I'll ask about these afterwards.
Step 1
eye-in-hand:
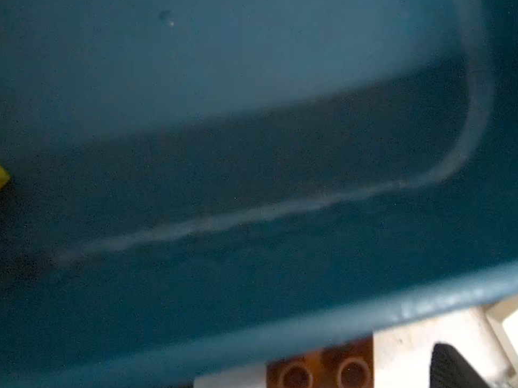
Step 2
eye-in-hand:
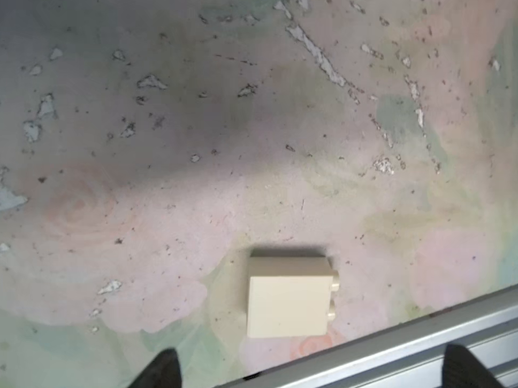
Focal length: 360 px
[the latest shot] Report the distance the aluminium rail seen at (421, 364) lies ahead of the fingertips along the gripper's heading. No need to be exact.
73 mm.
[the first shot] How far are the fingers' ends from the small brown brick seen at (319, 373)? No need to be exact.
12 mm.
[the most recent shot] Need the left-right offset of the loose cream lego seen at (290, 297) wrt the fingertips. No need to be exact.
Left 9 mm.
